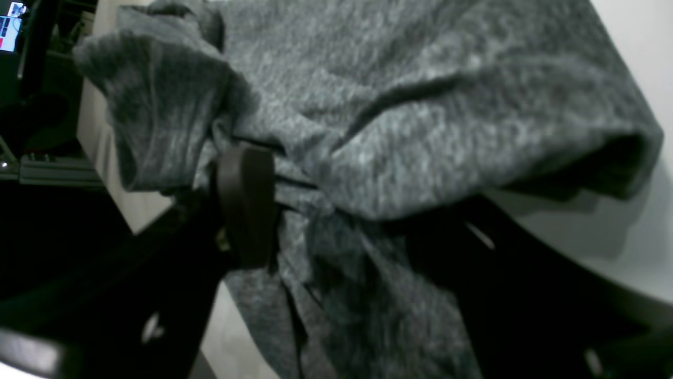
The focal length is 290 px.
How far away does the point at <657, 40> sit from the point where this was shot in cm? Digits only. 8.1
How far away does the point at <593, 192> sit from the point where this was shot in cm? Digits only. 8.8
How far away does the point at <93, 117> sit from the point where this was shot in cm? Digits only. 41.4
